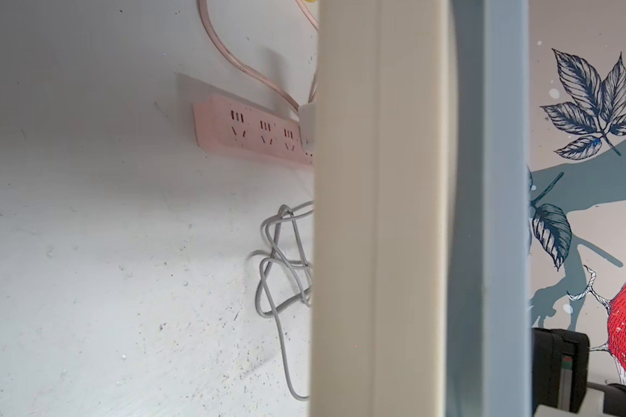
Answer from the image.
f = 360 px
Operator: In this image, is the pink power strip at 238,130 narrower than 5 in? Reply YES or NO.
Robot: YES
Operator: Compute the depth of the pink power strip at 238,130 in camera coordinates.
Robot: 0.351 m
